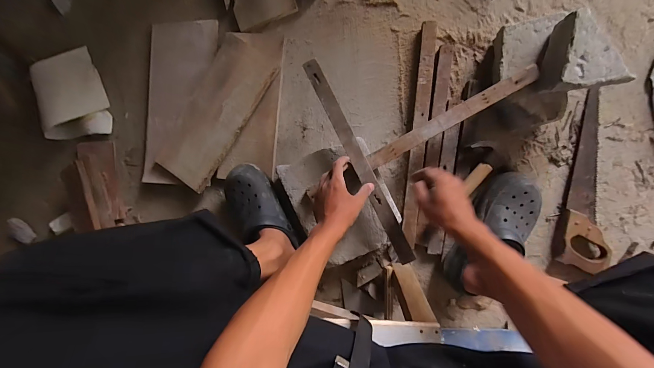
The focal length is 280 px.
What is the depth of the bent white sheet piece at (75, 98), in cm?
71.8
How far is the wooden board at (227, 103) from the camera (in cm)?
66.4
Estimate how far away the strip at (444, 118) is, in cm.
54.7
